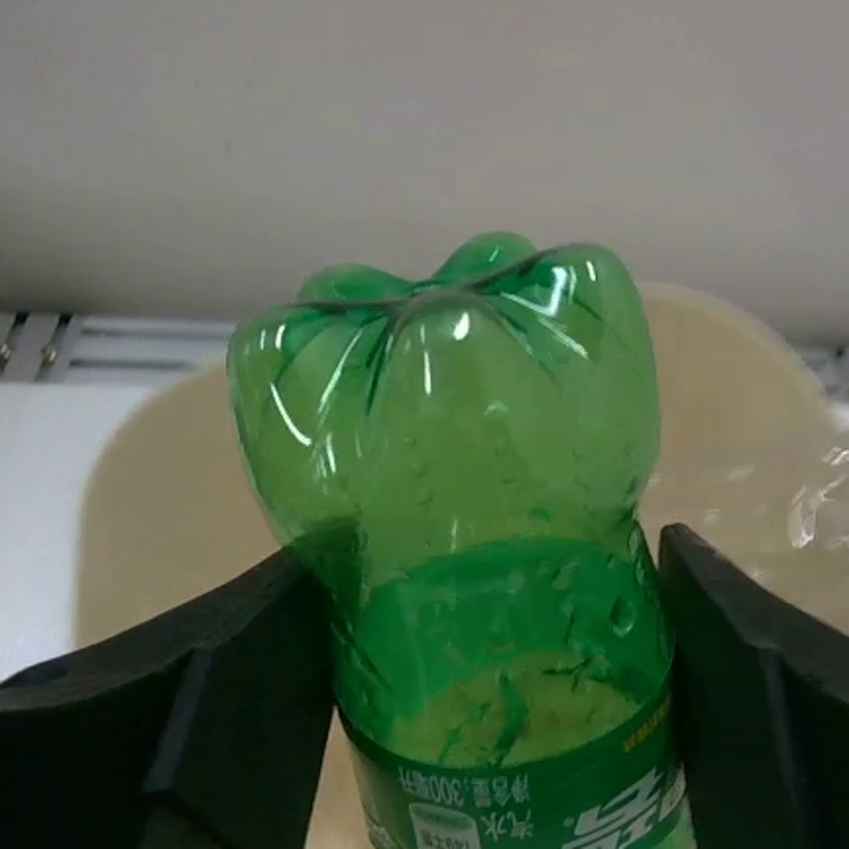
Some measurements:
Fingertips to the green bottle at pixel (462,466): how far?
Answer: 4.4 centimetres.
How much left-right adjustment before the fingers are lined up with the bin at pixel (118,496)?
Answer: Left by 9.9 centimetres.
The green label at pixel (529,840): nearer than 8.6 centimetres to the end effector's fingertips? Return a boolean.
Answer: True
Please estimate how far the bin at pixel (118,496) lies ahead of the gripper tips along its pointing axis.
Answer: 3.1 centimetres.
